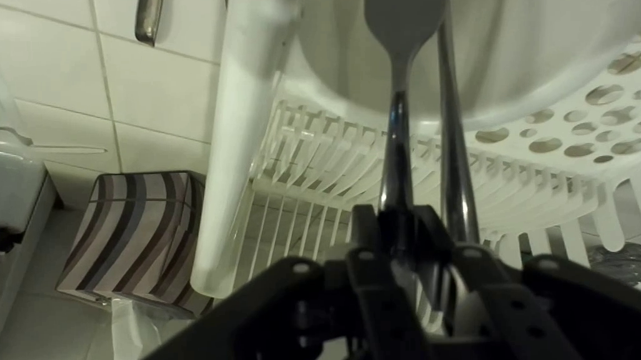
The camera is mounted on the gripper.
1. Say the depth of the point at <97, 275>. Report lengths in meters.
It's 0.440 meters away.
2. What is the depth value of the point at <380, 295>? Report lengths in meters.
I'd say 0.101 meters.
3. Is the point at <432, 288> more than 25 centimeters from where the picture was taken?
No.
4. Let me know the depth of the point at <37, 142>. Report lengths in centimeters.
Around 46.4 centimeters.
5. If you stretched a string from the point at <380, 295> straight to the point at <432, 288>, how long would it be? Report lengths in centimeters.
It's about 5.2 centimeters.
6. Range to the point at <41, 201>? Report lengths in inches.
Its depth is about 21.0 inches.
